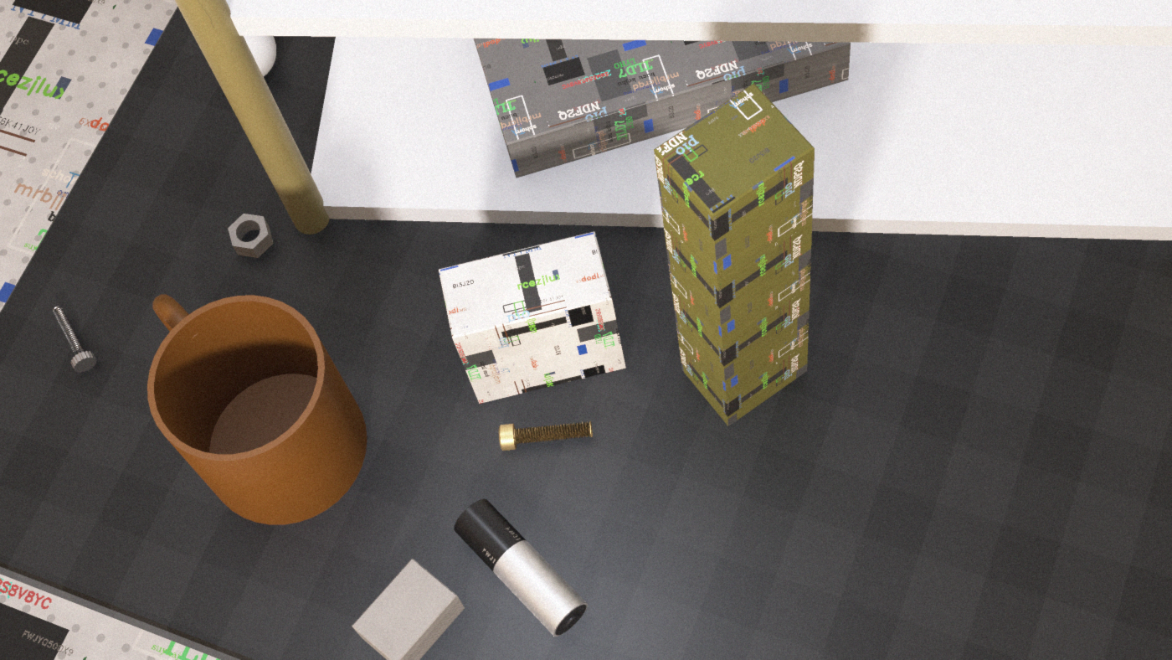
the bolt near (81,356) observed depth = 84.2 cm
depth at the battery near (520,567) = 76.1 cm
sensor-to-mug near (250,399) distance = 83.0 cm
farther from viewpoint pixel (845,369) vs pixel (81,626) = Pixel (81,626)
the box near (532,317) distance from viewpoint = 75.3 cm
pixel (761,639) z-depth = 75.6 cm
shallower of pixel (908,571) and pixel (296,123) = Pixel (908,571)
